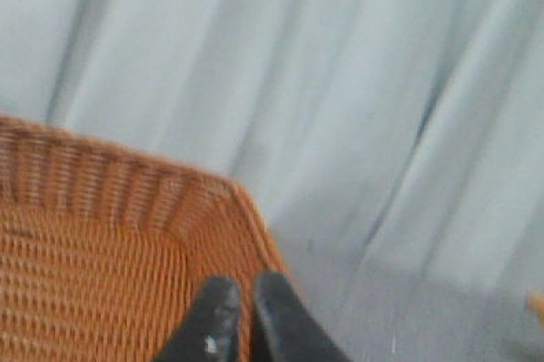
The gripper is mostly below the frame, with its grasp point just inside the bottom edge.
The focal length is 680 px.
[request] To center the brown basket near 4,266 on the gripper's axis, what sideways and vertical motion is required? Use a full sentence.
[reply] Aligning the claw with the brown basket near 4,266 in the tool frame takes 14.1 cm to the left and 13.3 cm down.
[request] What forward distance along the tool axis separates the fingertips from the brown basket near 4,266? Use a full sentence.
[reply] Along the tool axis, the brown basket near 4,266 sits beyond the tool tip by 27.1 cm.
